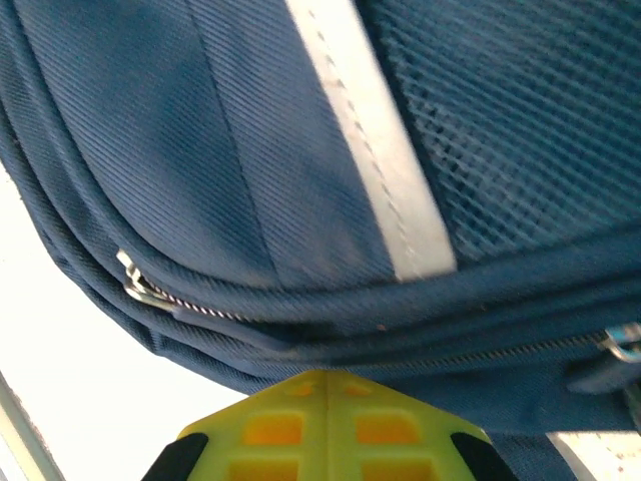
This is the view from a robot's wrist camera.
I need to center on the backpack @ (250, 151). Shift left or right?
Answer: left
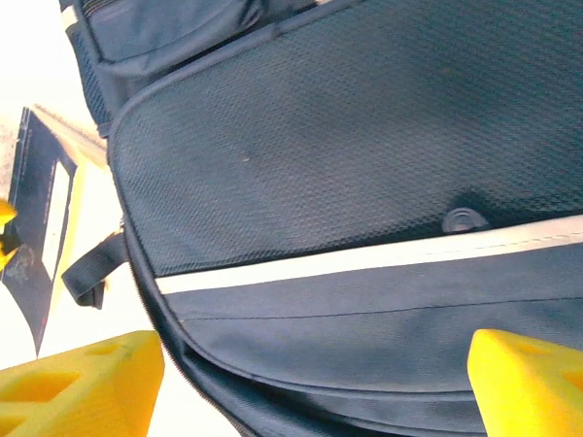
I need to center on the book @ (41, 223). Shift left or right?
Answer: left
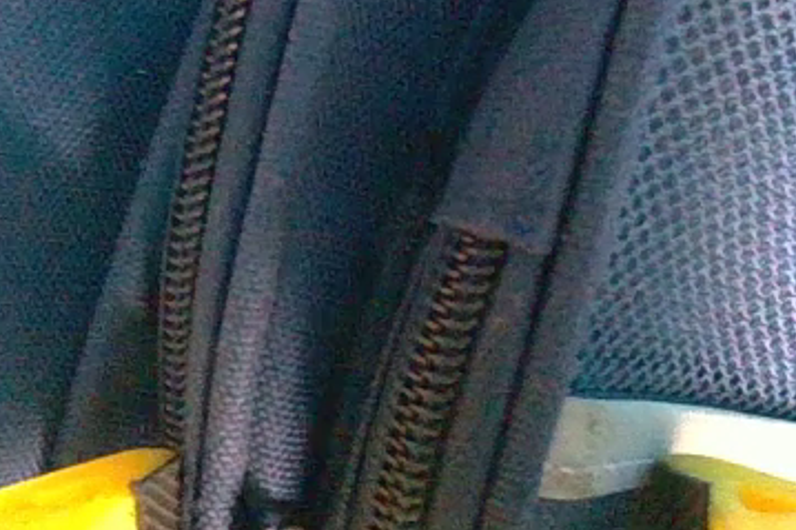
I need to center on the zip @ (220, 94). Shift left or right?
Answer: left
